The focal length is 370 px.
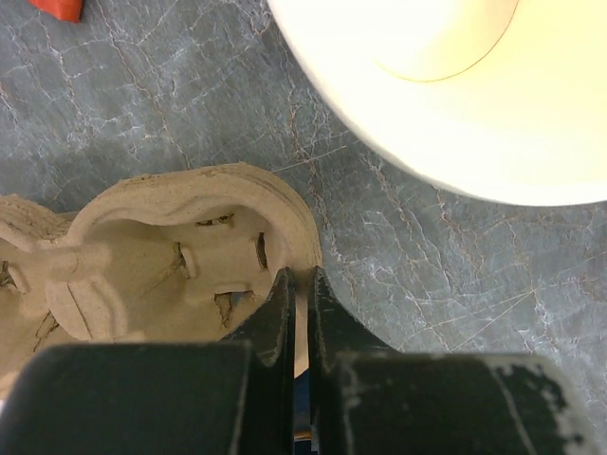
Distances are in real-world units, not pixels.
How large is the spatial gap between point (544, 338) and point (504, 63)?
17.2 cm

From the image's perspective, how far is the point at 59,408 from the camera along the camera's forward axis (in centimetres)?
3.1

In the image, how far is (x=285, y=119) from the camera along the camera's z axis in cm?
18.3

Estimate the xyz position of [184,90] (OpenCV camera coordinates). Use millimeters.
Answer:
(-61, -68, 182)

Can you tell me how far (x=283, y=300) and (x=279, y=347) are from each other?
33 mm

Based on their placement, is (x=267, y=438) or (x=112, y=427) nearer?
(x=112, y=427)

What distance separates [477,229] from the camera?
196mm

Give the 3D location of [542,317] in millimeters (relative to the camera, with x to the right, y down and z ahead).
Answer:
(136, 51, 213)

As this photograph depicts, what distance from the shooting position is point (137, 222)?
16.2 centimetres

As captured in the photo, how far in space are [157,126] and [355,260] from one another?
127 millimetres

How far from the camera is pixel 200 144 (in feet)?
0.63

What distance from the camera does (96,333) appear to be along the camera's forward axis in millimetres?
157

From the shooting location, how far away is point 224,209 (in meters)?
0.15

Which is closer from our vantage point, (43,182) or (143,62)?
(143,62)

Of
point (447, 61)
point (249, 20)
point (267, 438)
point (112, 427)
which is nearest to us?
point (112, 427)

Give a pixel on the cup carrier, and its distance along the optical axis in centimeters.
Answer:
[161, 256], 18.0 centimeters

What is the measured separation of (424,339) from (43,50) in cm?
26.0

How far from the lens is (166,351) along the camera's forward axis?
34 millimetres
